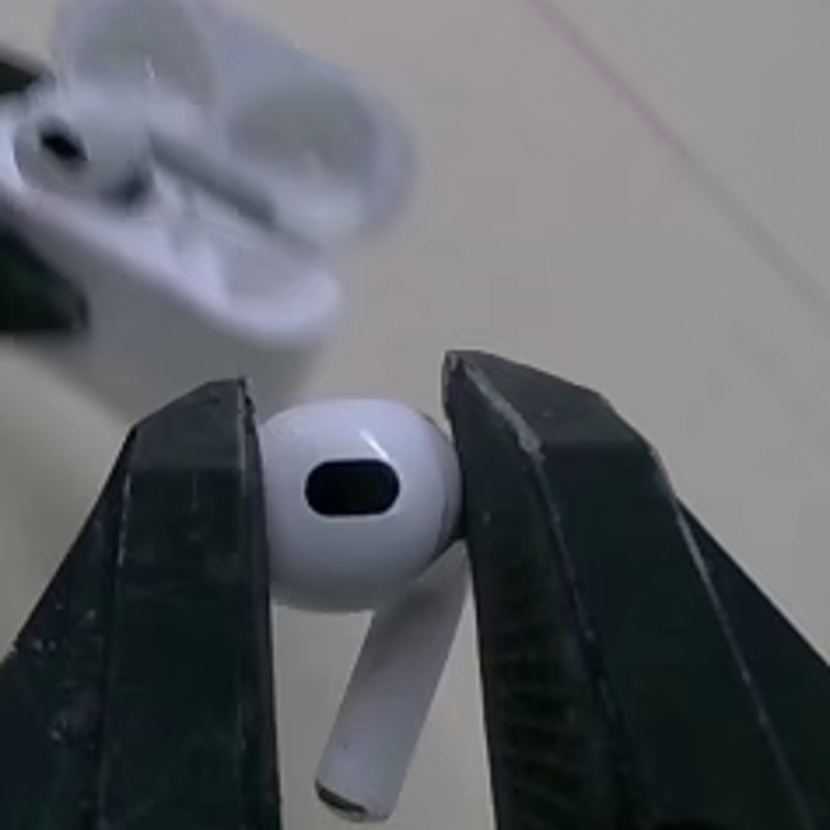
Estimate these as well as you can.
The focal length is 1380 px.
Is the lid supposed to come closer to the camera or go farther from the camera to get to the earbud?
closer

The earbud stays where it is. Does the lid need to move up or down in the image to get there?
down

